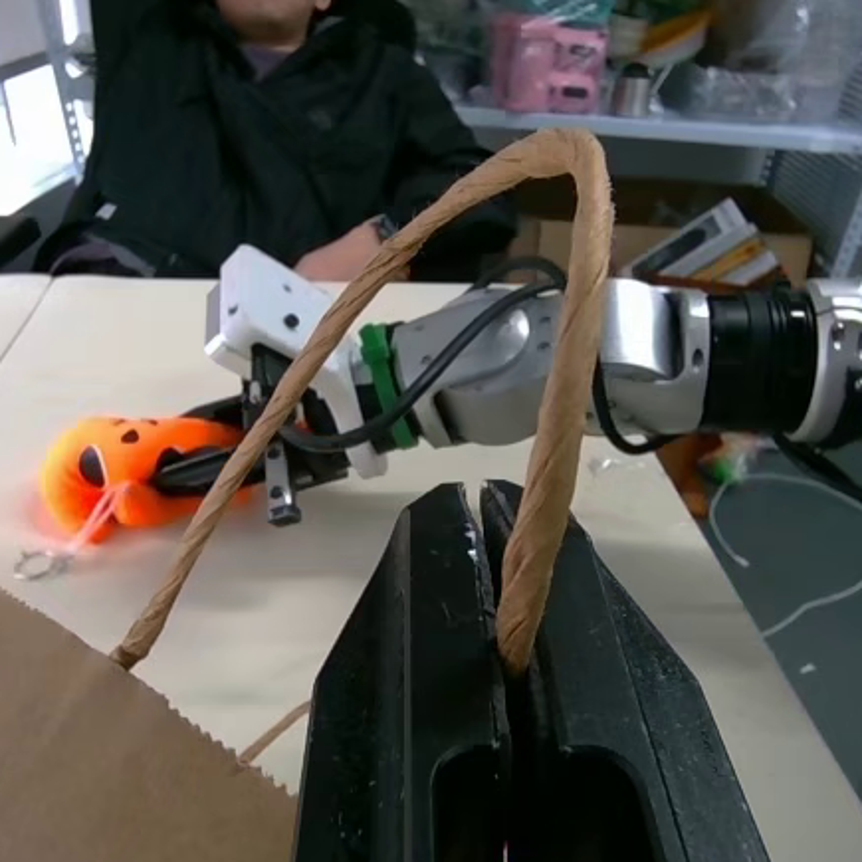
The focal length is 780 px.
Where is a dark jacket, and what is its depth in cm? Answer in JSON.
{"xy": [211, 161], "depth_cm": 91.0}
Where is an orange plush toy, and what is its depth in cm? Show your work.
Pixel: (109, 454)
Edge pixels: (140, 419), (140, 526)
Apparent size = 526 - 419 = 107 px
Physical size ≈ 4.9 cm
Depth = focal length * physical size / apparent size = 780 * 4.9 / 107 = 35.7 cm
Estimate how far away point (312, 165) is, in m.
0.919
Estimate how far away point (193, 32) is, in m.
1.002
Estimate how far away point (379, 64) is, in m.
1.017
